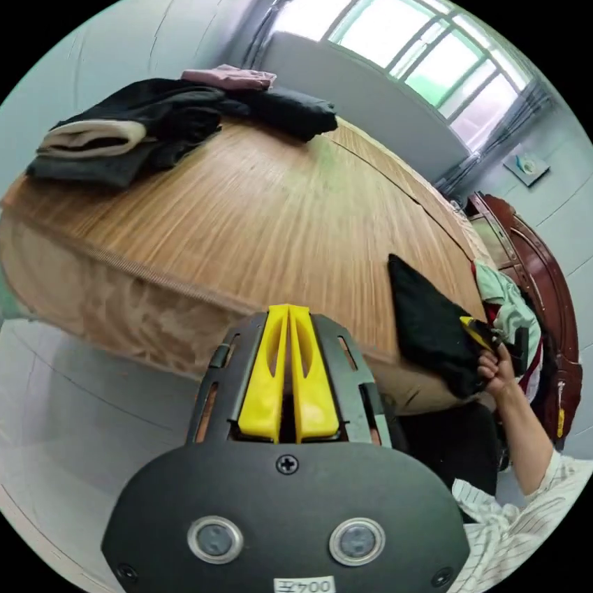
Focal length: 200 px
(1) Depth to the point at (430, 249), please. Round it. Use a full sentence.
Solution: Seen from the camera, the point at (430, 249) lies at a depth of 49 centimeters.
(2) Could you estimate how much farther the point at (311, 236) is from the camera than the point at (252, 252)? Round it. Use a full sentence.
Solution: The front-to-back separation from the point at (252, 252) back to the point at (311, 236) is 5 centimeters.
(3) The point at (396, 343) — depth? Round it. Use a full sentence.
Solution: Judging by eye, the point at (396, 343) is 24 centimeters from the camera.
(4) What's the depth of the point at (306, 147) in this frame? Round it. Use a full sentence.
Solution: From the viewpoint of this photo, the point at (306, 147) is 43 centimeters away.
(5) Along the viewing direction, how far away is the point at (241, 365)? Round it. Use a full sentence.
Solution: Along the camera's viewing axis, the point at (241, 365) is 8 centimeters out.
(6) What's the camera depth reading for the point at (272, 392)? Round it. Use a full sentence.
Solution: The point at (272, 392) appears at a camera distance of 7 centimeters.
